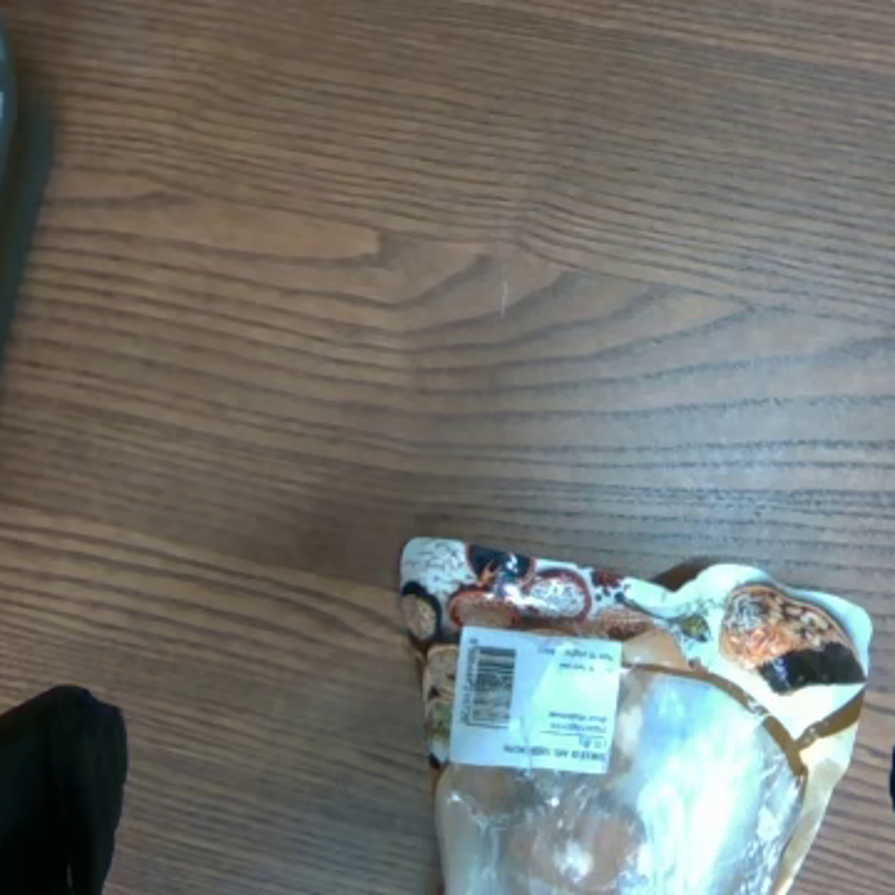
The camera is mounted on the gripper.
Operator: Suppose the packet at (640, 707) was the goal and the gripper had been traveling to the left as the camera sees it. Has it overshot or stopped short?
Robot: overshot
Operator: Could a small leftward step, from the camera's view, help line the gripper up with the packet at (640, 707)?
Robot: no
